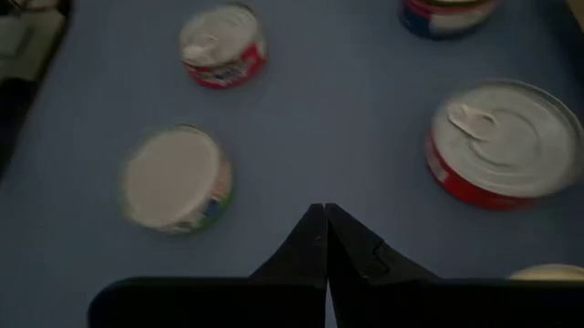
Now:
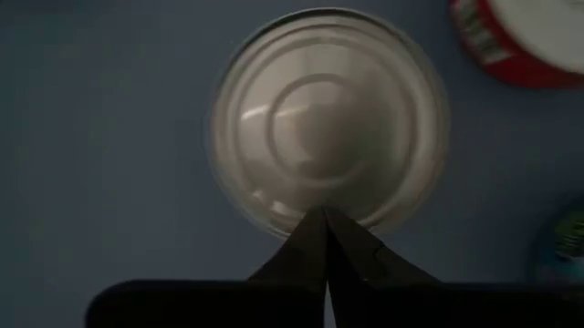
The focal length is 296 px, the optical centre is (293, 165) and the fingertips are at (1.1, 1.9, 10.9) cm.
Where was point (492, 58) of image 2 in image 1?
[441, 178]
